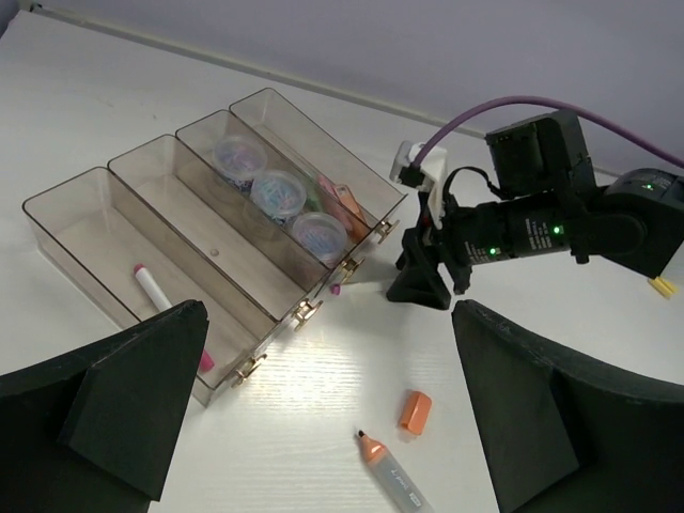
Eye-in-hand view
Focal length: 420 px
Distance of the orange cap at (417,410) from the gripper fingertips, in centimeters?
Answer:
31.4cm
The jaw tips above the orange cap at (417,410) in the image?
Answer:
yes
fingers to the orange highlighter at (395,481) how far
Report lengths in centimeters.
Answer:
30.2cm
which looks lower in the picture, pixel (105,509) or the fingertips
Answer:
pixel (105,509)
